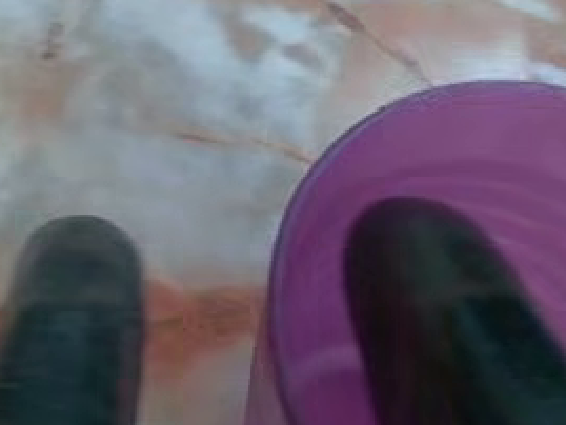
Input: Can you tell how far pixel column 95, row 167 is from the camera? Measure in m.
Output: Around 0.20 metres
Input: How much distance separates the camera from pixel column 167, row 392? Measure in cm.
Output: Around 17 centimetres
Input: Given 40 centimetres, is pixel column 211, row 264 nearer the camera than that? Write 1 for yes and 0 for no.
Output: 1
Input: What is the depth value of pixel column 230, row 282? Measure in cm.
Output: Around 19 centimetres
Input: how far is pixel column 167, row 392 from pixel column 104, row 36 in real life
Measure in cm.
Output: Around 10 centimetres
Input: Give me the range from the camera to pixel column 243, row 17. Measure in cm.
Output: Around 23 centimetres
